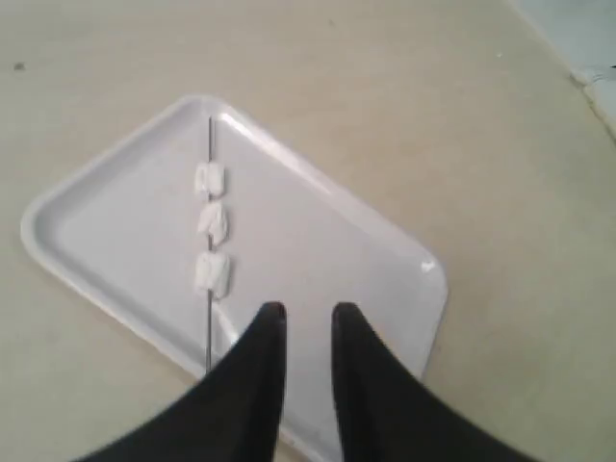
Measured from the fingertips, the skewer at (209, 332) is 181 millimetres away.
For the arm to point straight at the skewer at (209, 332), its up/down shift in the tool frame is 97 millimetres down.
